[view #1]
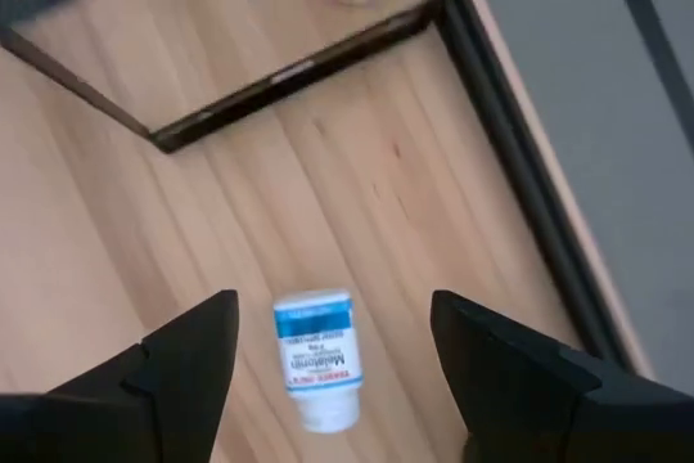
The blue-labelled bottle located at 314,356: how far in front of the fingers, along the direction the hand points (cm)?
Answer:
Roughly 10.3 cm
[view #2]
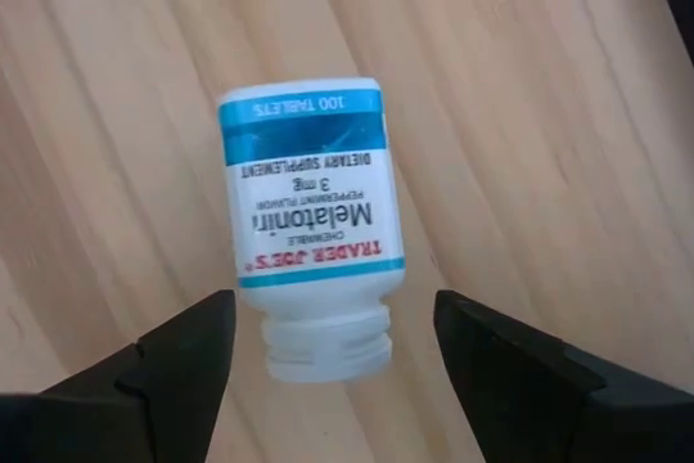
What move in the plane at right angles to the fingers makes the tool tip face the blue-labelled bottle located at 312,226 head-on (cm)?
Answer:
0.8 cm left, 2.4 cm up
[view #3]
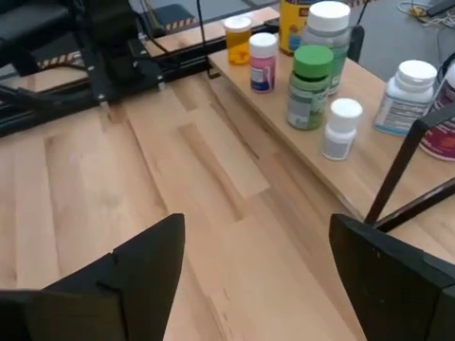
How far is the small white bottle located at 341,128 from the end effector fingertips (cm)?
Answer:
Roughly 26.1 cm
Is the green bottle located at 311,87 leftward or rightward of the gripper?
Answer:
Right
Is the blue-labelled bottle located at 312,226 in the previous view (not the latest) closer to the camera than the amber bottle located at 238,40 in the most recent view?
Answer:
Yep
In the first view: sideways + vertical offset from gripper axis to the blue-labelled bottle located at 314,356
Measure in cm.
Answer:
0.3 cm left, 9.4 cm down
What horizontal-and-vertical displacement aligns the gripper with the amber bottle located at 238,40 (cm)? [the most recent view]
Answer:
0.1 cm left, 8.2 cm up
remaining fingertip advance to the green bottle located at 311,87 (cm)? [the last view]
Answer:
Roughly 27.6 cm
